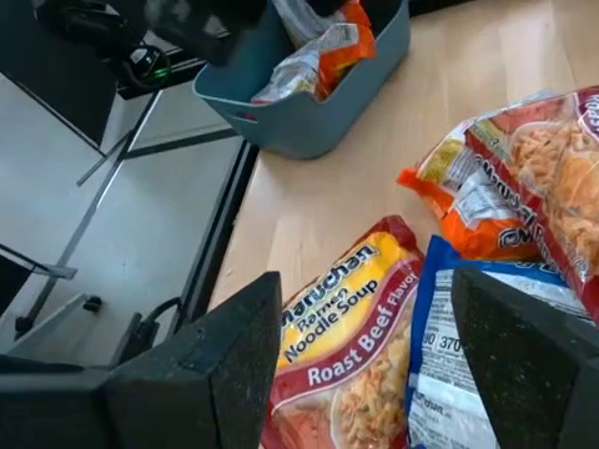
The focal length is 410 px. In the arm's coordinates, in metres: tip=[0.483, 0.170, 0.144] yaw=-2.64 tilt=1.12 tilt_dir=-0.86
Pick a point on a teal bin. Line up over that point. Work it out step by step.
Teal bin: pixel (340, 101)
Where the gripper would land: (441, 406)
Offset right in the picture ~ -0.036 m
Offset up in the picture ~ 0.241 m
Picture right, in the arm's axes = (cos(yaw), sin(yaw)) = (cos(-2.64), sin(-2.64)) = (-0.877, -0.481)
Picture up, in the arm's axes = (-sin(yaw), cos(yaw)) = (0.481, -0.877)
Move = offset right * picture right + offset up * picture up = -0.036 * (-0.877, -0.481) + 0.241 * (0.481, -0.877) = (0.147, -0.194) m
New position = tip + move = (0.483, 0.170) + (0.147, -0.194) = (0.630, -0.024) m
Distance to move = sqrt(0.147**2 + (-0.194)**2) = 0.243 m
Already lined up (within 0.02 m)? 0.243 >= 0.02, so no
